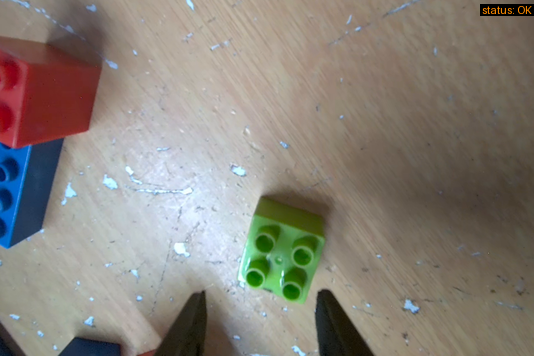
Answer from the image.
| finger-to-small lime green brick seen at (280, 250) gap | 3cm |
